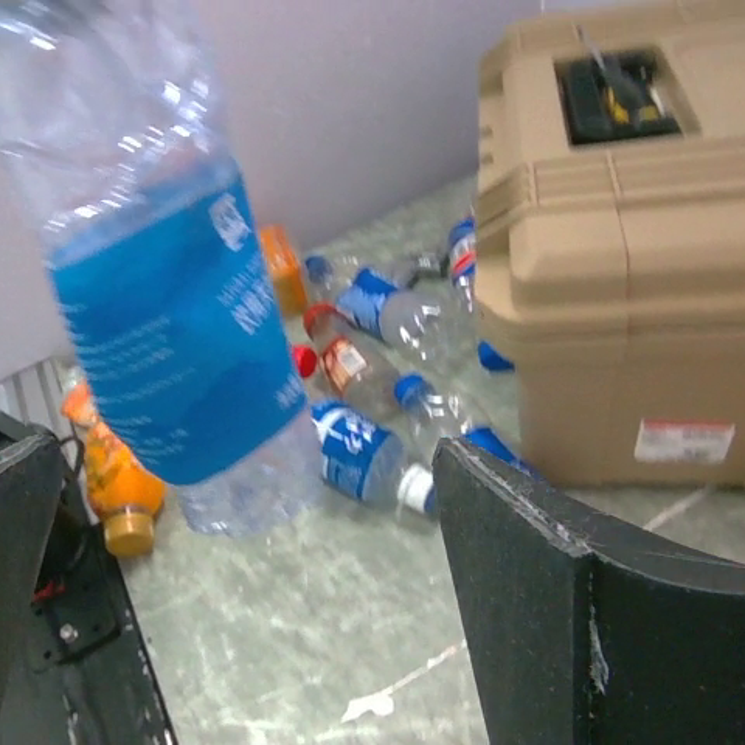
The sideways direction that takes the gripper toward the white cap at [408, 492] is right.
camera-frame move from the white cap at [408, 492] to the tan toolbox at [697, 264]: 12.0 centimetres right, 14.8 centimetres up and 15.8 centimetres back
